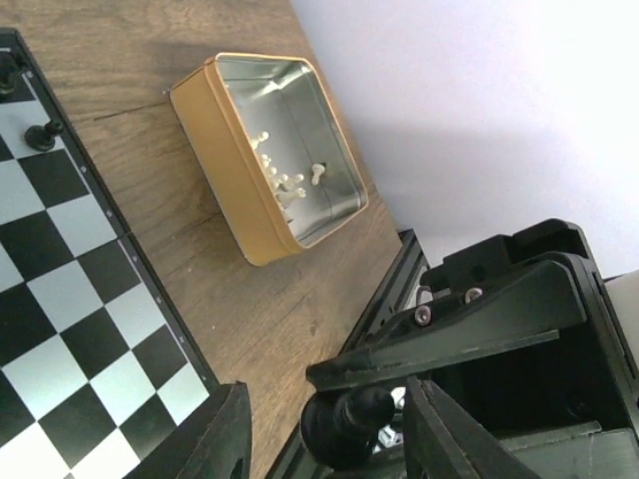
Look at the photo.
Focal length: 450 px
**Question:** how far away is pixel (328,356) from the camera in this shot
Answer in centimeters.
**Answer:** ~47.5 centimeters

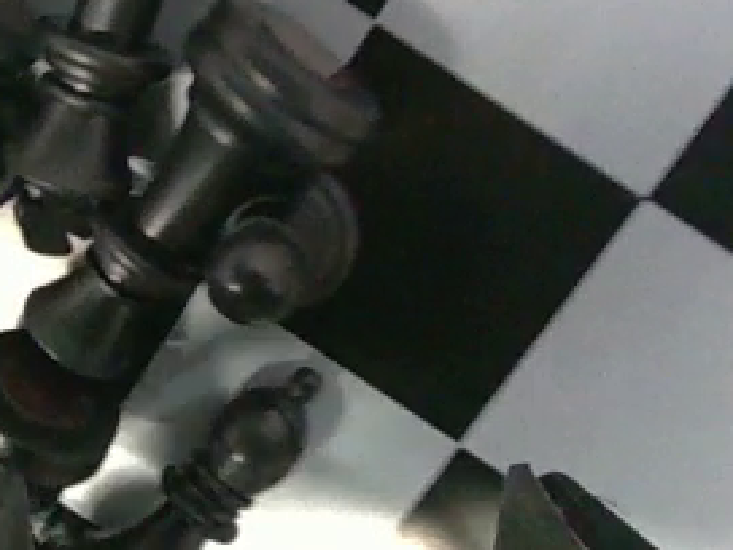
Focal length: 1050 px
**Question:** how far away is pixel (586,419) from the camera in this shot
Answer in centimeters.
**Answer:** ~11.3 centimeters

